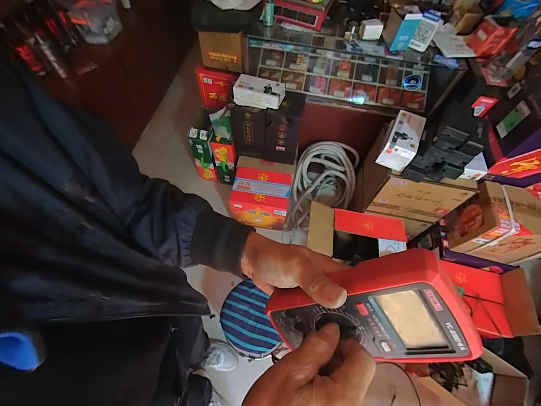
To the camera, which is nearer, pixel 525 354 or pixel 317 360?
pixel 317 360

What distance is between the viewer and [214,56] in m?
1.274

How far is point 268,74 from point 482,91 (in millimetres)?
963

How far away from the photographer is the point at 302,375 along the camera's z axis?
0.195m

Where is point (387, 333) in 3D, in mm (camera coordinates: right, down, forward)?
(105, 116, 226)

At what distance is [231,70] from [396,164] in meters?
0.932

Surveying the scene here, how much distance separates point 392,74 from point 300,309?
1.482 metres

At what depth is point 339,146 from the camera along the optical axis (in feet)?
5.144

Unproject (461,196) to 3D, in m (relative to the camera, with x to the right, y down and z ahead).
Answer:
(0.838, -0.027, 1.110)

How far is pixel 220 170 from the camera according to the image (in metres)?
1.630

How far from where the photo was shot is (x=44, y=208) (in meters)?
0.193

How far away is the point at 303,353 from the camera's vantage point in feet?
0.689

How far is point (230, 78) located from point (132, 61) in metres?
0.764

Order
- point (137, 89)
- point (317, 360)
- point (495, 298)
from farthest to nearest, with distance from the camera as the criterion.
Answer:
point (137, 89)
point (495, 298)
point (317, 360)

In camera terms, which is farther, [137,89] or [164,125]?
[164,125]

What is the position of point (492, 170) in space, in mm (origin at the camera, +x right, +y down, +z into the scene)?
(927, -134, 1056)

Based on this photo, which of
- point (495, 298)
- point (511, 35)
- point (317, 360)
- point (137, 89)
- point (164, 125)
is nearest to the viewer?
point (317, 360)

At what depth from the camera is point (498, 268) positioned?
47.51 inches

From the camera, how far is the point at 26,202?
0.182m

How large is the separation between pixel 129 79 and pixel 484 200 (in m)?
2.049

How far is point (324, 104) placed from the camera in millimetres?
1350

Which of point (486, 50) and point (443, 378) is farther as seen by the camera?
point (443, 378)

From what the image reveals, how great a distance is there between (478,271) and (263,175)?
3.937 ft
